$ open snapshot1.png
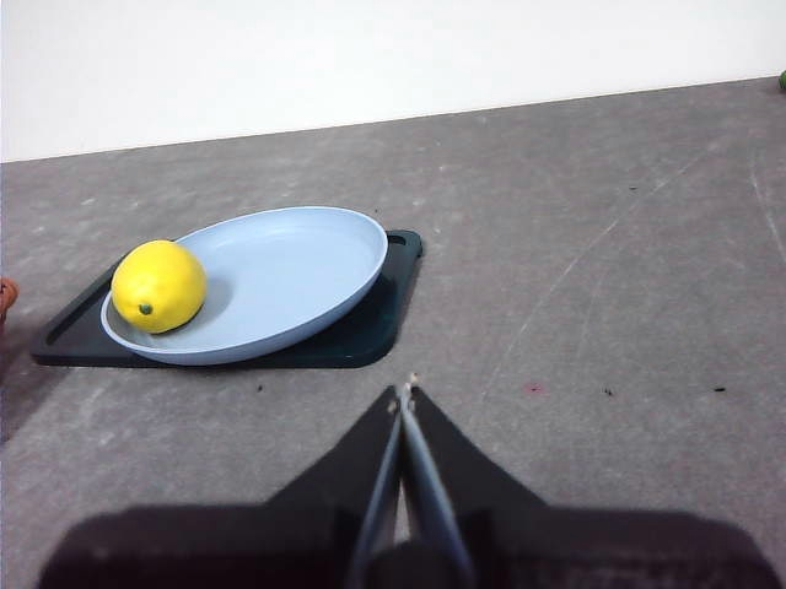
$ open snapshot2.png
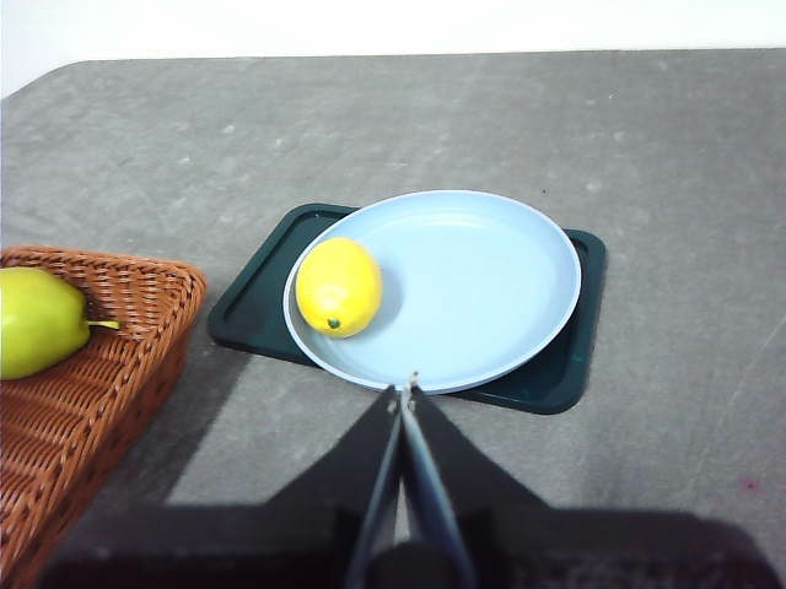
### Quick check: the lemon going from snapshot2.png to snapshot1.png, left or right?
left

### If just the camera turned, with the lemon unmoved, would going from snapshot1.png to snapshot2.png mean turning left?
yes

